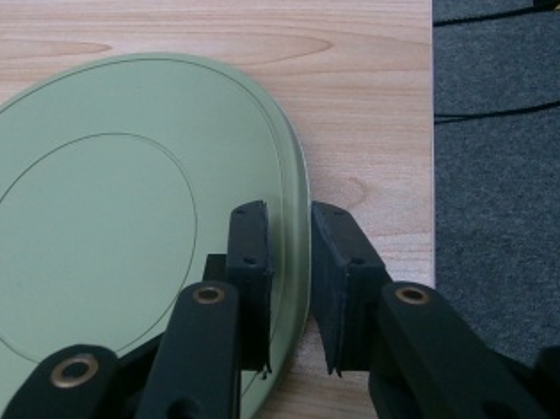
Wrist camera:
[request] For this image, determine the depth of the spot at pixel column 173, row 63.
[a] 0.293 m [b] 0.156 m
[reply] b
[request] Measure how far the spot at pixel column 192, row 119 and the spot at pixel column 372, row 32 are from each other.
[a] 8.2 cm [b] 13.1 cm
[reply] a
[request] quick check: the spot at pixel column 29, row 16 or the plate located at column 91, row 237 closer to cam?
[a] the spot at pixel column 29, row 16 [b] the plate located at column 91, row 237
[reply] b
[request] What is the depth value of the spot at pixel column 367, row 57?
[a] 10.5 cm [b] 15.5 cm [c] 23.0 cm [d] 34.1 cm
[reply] b
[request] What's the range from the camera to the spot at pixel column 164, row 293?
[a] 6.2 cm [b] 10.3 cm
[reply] b
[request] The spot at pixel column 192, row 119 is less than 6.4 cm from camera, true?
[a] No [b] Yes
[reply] a
